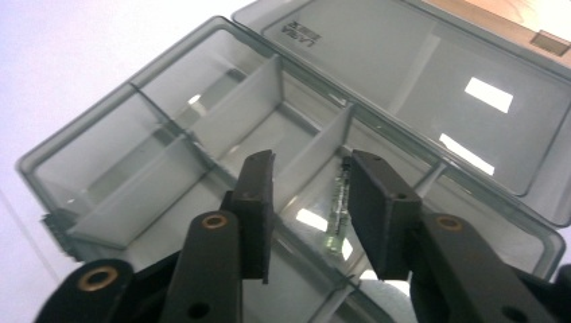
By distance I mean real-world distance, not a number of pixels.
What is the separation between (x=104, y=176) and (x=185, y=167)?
2.36 inches

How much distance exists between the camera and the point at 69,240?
12.0cm

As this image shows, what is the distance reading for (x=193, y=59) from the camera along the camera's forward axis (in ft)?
0.581

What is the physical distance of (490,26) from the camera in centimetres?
20.5

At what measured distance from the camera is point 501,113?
17.9cm

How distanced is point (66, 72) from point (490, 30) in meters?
0.305

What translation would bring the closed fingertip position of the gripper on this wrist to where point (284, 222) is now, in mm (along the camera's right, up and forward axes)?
(-9, -25, 37)

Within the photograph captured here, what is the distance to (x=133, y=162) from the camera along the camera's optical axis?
176 millimetres

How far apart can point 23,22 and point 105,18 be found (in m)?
0.068

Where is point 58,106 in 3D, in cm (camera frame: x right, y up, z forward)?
(-15.6, 3.7, 20.0)

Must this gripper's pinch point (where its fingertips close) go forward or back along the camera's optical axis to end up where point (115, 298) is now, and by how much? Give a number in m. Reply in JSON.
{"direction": "back", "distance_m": 0.063}

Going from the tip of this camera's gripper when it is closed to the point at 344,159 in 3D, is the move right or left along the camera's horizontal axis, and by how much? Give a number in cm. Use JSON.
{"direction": "right", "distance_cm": 2.5}

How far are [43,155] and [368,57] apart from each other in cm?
19.7

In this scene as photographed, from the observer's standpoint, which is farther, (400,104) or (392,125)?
(400,104)

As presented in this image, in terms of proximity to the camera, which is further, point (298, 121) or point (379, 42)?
point (379, 42)

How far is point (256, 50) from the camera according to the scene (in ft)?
0.587

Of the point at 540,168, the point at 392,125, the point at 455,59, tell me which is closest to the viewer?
the point at 392,125

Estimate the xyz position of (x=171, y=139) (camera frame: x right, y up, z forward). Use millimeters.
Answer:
(-70, 14, 182)

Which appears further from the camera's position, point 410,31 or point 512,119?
point 410,31

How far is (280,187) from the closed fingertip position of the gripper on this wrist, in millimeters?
24

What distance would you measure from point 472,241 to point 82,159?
17.6 centimetres

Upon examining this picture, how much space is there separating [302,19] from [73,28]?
182 mm

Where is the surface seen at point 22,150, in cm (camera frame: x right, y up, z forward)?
(-16.8, 0.7, 18.6)

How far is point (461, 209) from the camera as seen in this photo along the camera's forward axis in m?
0.154

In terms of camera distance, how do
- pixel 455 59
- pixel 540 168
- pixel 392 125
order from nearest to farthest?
pixel 392 125 < pixel 540 168 < pixel 455 59

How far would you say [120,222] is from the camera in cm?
13.8

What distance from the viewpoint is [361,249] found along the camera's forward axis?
149 millimetres
